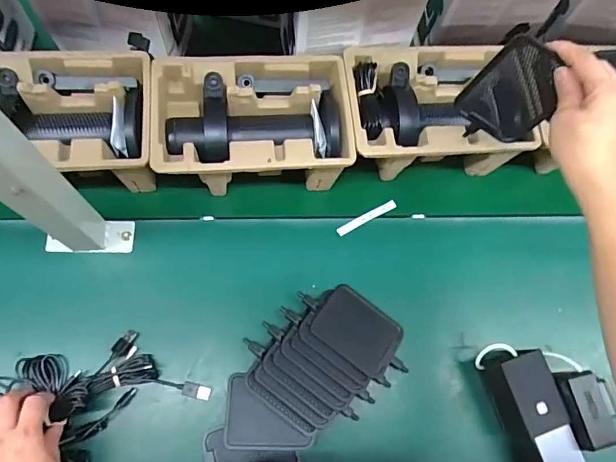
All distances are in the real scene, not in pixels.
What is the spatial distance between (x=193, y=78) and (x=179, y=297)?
0.261 meters

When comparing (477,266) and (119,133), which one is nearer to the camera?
(119,133)

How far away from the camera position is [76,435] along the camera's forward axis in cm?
46.7

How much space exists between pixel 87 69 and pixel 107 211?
0.543ft

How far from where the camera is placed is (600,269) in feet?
1.147

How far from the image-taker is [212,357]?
54.5cm

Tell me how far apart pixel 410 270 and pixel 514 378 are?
20.1cm

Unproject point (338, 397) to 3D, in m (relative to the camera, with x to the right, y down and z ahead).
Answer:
(0.034, 0.184, 0.502)

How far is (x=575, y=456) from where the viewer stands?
48.4 centimetres

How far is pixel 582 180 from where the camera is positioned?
0.362 m

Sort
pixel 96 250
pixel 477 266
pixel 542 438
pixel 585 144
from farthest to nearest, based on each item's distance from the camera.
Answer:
pixel 477 266
pixel 96 250
pixel 542 438
pixel 585 144

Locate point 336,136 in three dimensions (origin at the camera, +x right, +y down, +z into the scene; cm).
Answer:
(3.2, -10.8, 52.0)

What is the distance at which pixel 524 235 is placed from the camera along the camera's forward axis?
0.602 metres

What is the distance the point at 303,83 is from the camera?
1.799 ft

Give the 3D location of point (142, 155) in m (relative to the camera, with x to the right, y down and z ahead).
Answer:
(-0.176, -0.081, 0.483)

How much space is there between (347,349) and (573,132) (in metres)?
0.314

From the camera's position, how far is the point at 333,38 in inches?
21.13

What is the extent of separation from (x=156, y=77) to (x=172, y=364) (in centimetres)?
32.8

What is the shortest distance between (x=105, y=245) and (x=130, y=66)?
0.692 ft

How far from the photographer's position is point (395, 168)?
0.569 meters

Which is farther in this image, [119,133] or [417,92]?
[417,92]

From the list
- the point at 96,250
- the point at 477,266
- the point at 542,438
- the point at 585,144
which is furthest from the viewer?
the point at 477,266
